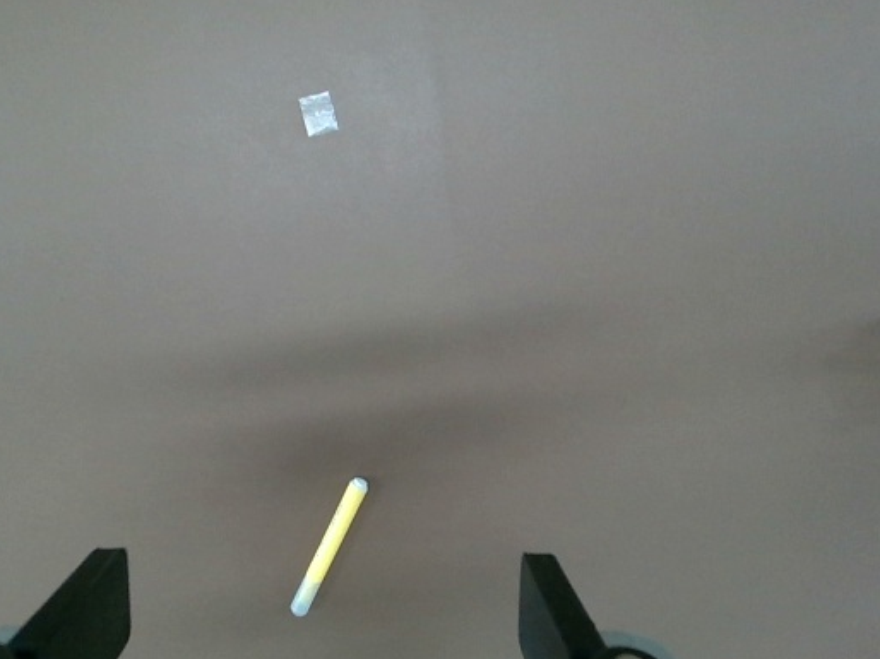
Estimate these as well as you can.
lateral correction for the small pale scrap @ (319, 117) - left
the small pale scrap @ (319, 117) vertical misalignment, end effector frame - up by 18 centimeters
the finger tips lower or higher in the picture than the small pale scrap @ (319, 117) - lower
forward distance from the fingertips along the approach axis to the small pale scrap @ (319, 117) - 36 centimeters
